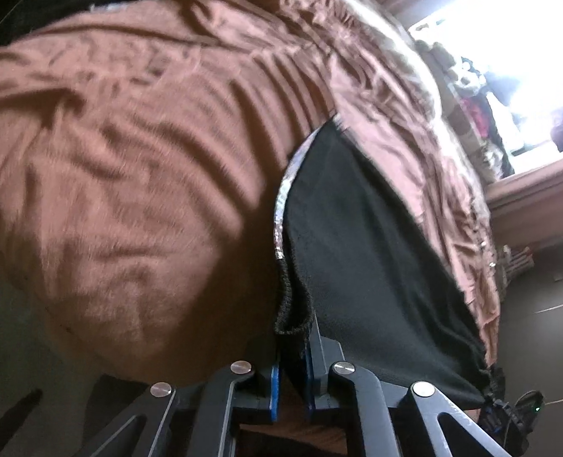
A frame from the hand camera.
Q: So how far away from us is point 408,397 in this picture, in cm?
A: 5.6 cm.
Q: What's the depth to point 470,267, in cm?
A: 59.8 cm.
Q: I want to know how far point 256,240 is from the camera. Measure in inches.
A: 7.4 in.
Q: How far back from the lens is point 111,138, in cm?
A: 14.1 cm.
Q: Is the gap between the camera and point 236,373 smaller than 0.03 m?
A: No.
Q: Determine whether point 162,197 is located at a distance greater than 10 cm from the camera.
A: Yes.
